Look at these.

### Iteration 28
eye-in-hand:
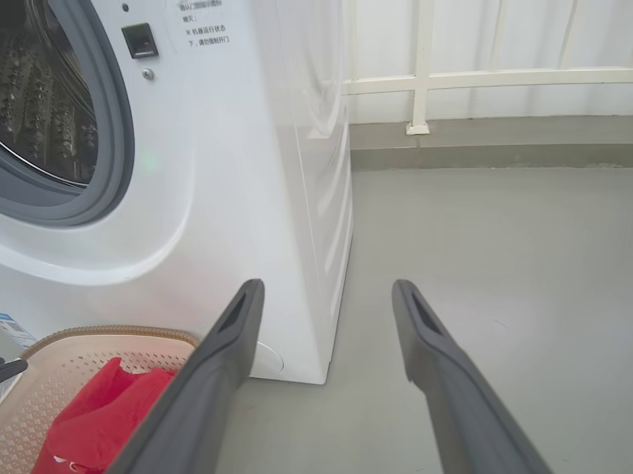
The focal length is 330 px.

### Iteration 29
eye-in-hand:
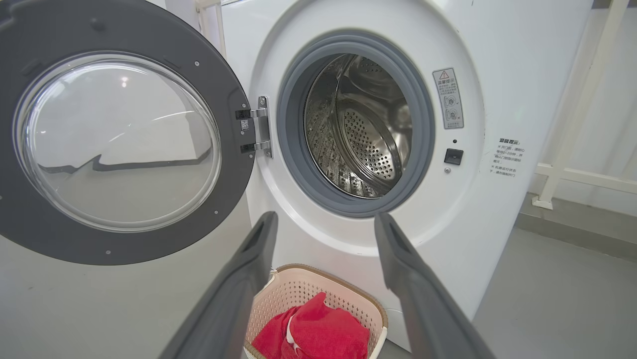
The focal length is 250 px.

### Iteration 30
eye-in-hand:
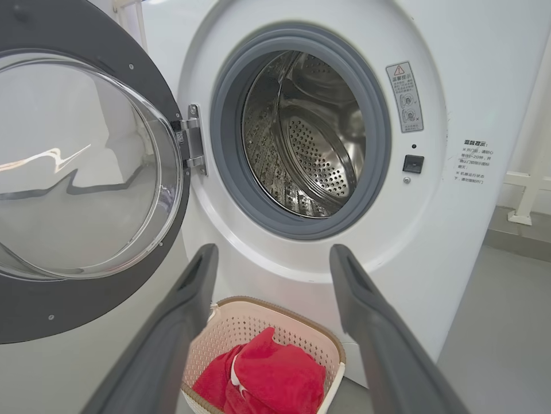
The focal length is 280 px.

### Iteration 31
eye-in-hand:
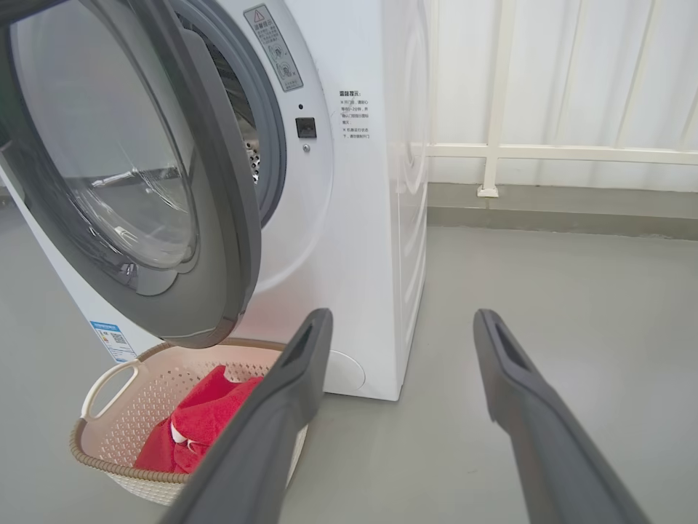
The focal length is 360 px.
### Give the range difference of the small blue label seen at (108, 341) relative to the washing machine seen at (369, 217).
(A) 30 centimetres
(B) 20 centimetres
(A)

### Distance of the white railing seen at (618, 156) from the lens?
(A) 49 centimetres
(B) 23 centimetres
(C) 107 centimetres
(C)

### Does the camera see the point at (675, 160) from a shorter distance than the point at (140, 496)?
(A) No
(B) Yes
(A)

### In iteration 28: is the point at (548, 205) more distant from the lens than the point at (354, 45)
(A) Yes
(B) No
(B)

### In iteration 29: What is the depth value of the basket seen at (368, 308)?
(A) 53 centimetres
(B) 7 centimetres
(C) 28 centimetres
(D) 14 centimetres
(A)

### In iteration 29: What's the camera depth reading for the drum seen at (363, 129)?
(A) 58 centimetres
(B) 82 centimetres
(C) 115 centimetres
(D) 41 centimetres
(B)

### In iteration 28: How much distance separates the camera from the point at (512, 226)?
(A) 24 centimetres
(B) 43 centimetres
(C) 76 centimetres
(C)

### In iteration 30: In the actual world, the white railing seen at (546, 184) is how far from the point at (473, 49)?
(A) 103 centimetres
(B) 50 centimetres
(A)

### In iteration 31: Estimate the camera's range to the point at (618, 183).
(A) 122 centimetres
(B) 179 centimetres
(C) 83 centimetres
(A)

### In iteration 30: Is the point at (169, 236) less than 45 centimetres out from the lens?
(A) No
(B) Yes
(A)

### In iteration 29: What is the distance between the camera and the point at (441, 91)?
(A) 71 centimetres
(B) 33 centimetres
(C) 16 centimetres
(B)

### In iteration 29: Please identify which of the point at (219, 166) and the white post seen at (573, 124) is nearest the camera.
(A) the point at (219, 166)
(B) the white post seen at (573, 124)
(A)

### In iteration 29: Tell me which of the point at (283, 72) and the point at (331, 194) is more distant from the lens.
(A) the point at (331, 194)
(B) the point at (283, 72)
(A)

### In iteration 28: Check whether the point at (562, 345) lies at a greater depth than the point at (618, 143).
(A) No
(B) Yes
(A)

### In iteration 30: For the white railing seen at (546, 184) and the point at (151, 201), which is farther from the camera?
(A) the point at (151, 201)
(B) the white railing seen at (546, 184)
(B)

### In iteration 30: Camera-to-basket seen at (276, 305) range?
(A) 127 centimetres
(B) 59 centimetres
(B)

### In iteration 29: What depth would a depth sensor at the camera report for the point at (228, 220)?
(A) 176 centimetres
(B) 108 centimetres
(B)

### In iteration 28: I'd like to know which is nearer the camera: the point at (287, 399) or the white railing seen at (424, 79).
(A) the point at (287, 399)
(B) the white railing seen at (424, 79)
(A)

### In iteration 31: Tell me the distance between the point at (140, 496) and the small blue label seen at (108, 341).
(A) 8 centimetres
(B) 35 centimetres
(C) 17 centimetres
(B)

